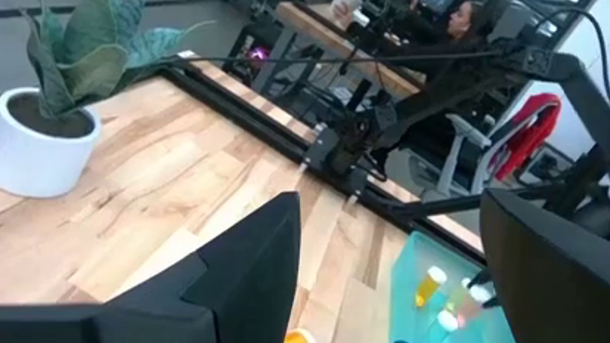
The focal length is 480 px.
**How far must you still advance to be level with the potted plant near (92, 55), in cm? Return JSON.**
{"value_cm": 30.9}

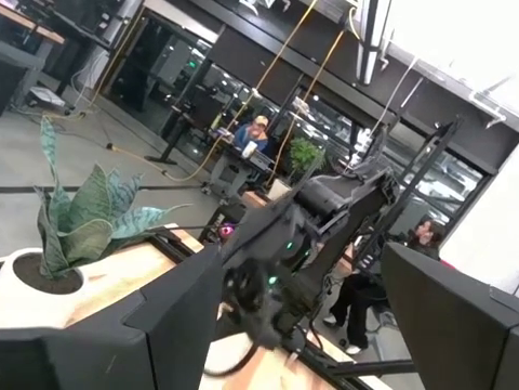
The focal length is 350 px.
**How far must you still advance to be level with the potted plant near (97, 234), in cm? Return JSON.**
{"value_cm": 23.9}

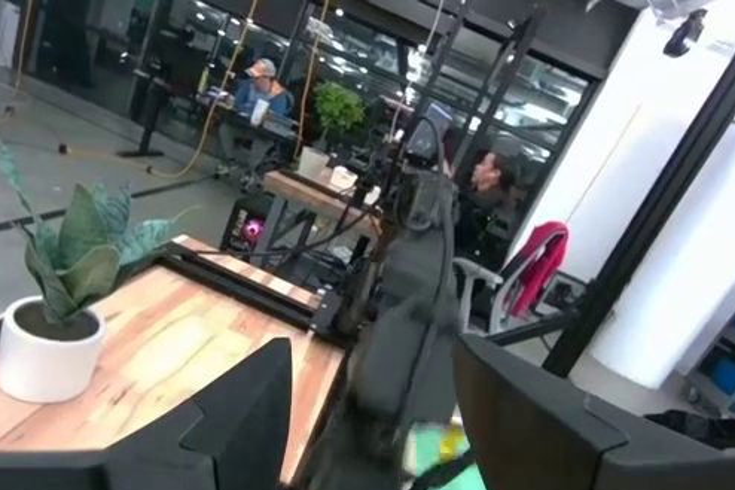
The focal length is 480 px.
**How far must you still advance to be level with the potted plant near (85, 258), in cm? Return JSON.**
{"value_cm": 30.7}

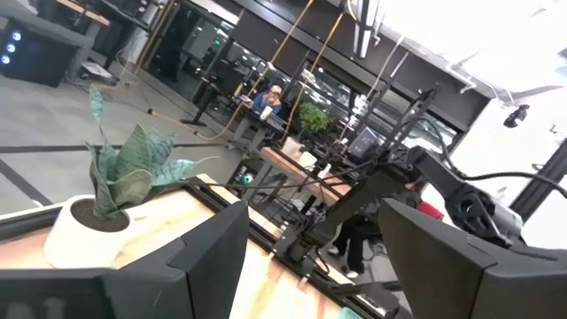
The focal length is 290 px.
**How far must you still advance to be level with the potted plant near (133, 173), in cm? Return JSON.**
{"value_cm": 22.3}

